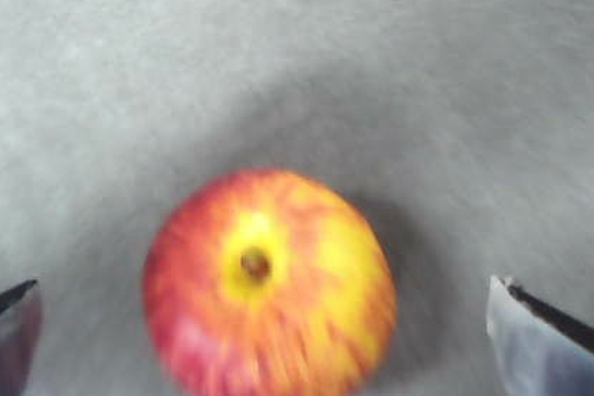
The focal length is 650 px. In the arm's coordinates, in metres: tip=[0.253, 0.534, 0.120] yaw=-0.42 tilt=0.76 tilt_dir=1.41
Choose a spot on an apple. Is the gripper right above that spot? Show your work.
Apple: pixel (269, 293)
Spot straight below the gripper: (308, 324)
Gap right in the image ~ -0.010 m
Gap up in the image ~ 0.008 m
Image right, in the arm's axes = (cos(yaw), sin(yaw)) = (cos(-0.42), sin(-0.42)) = (0.913, -0.408)
Image up, in the arm's axes = (-sin(yaw), cos(yaw)) = (0.408, 0.913)
Move = gap right * image right + gap up * image up = -0.010 * (0.913, -0.408) + 0.008 * (0.408, 0.913) = (-0.006, 0.011) m
Goal = tip + move = (0.253, 0.534) + (-0.006, 0.011) = (0.247, 0.545) m
Distance to move = sqrt((-0.006)**2 + 0.011**2) = 0.013 m
Lined up (within 0.02 m)? 0.013 < 0.02, so yes
